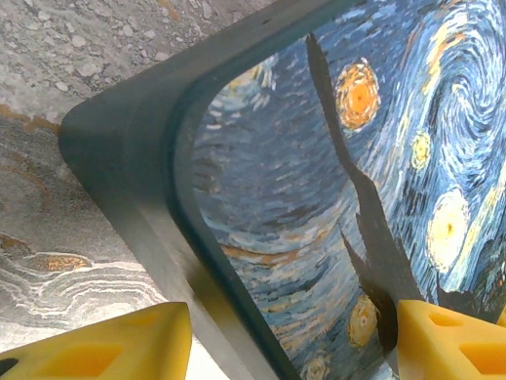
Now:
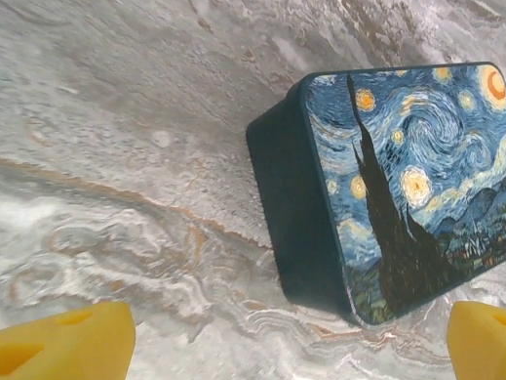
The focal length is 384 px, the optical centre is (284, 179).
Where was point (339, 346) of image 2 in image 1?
hidden
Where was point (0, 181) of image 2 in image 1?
out of view
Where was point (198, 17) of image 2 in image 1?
out of view
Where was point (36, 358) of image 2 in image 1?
on the gripper
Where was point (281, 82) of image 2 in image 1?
out of view
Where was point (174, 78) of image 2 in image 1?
out of view
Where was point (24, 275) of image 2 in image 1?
out of view
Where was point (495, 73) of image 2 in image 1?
out of view
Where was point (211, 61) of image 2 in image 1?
out of view
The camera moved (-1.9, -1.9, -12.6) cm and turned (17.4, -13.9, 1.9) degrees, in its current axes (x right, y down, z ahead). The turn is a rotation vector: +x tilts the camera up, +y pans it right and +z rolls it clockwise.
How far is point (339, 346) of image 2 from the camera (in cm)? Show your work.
In image 1: hidden, so can't triangulate
Depth by eye ≈ 25.8 cm
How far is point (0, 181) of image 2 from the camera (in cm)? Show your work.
In image 1: out of view, so can't triangulate
Depth by eye ≈ 18.4 cm
